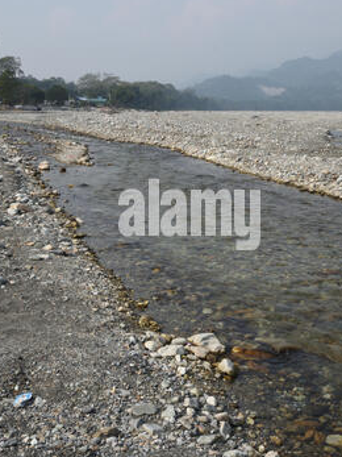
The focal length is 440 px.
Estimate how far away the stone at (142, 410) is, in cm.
542.6
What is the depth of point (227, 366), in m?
6.520
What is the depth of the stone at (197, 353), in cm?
693.0
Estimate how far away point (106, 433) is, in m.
4.984
